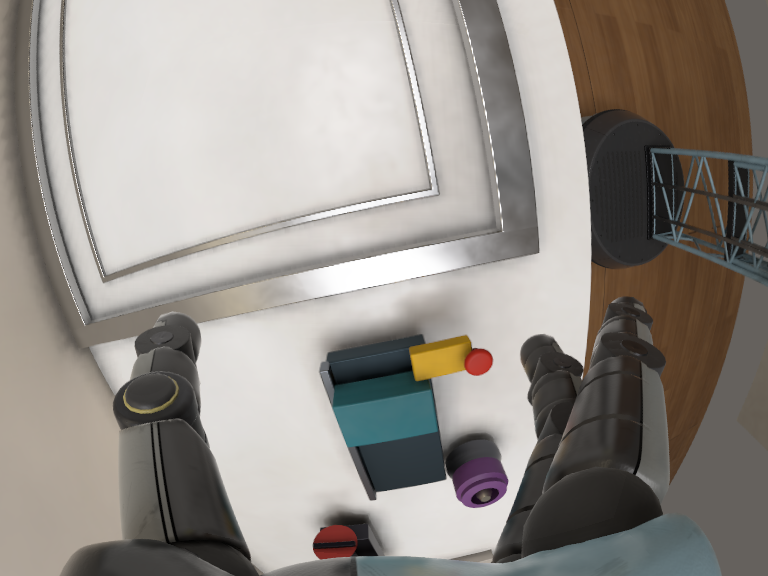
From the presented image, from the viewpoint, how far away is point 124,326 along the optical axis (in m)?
0.316

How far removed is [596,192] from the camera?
920mm

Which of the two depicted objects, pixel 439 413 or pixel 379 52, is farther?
pixel 439 413

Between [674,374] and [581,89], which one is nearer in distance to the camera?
[581,89]

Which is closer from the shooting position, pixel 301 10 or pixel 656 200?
pixel 301 10

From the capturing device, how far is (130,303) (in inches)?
12.89

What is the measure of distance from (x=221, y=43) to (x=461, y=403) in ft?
1.571

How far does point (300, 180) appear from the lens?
0.296 metres

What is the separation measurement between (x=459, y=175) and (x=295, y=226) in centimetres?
16.2

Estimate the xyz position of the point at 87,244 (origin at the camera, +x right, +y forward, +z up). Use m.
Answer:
(-0.358, 0.298, 0.053)

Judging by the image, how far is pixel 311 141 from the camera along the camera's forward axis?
284mm

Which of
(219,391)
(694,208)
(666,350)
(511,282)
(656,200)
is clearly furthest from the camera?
(666,350)

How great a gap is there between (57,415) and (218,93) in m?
0.418

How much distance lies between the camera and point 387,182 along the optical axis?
0.301m

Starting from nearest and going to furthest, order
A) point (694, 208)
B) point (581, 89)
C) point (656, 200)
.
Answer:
point (656, 200) → point (581, 89) → point (694, 208)

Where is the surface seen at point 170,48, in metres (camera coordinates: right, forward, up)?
(-0.216, 0.236, 0.243)

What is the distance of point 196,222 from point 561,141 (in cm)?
37.9

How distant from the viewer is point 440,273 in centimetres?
33.5

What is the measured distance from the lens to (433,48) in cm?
25.8

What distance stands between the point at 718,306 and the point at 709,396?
0.966 meters

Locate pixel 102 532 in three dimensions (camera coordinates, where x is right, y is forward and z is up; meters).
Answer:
(-0.366, 0.249, -0.318)

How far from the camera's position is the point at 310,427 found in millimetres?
397

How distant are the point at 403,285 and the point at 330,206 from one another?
0.105 meters
